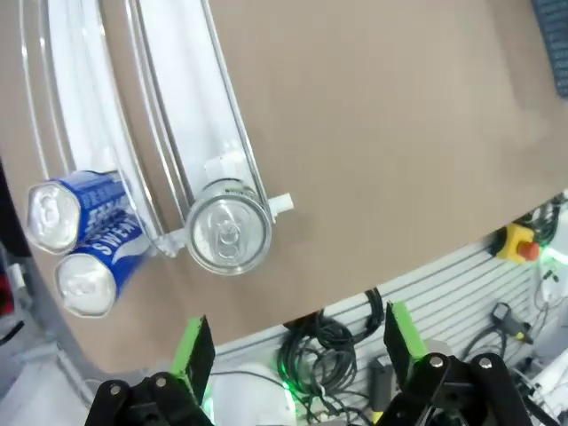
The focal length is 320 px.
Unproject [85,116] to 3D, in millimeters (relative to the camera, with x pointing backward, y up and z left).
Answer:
(-281, 121, 220)

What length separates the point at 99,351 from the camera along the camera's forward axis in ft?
1.147

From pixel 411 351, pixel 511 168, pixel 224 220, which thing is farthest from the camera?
pixel 511 168

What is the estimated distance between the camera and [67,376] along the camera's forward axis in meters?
1.252

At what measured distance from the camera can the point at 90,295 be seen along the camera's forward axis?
195 millimetres

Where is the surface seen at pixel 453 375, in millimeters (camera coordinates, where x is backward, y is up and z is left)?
(-94, -51, -57)

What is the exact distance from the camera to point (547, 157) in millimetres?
421

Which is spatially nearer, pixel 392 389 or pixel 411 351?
pixel 411 351

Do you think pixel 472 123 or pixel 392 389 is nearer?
pixel 472 123

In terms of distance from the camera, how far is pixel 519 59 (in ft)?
1.211

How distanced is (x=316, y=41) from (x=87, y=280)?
32.5 centimetres

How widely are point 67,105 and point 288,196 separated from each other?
272mm

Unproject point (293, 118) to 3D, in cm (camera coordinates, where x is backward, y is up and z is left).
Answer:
(-33.3, 12.0, -0.3)

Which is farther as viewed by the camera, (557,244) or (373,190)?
(557,244)

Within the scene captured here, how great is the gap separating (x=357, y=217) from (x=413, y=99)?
16.4cm

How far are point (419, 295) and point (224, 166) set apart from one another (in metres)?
0.464

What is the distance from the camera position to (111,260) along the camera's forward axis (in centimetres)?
20.3

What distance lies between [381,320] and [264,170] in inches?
15.18

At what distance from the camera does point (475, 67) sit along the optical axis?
358 mm

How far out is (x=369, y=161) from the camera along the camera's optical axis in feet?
1.184

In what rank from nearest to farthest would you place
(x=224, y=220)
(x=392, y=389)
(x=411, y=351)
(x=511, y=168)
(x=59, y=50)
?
(x=411, y=351) < (x=224, y=220) < (x=59, y=50) < (x=511, y=168) < (x=392, y=389)

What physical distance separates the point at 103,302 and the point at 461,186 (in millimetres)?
432

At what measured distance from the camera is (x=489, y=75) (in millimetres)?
365
